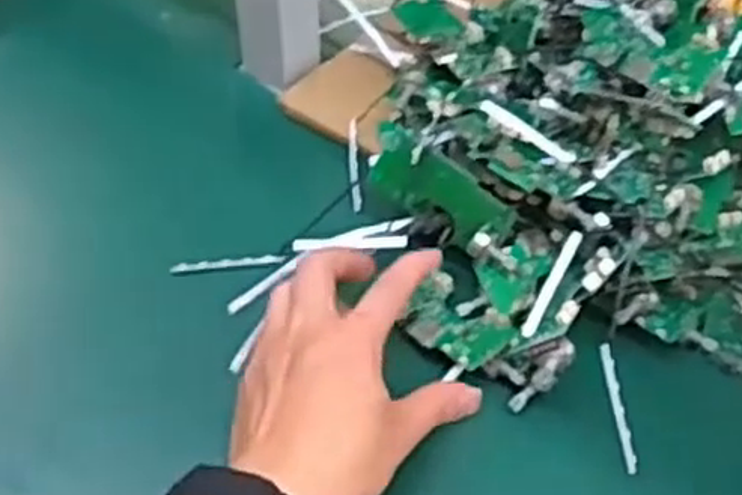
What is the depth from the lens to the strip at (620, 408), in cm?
51.3
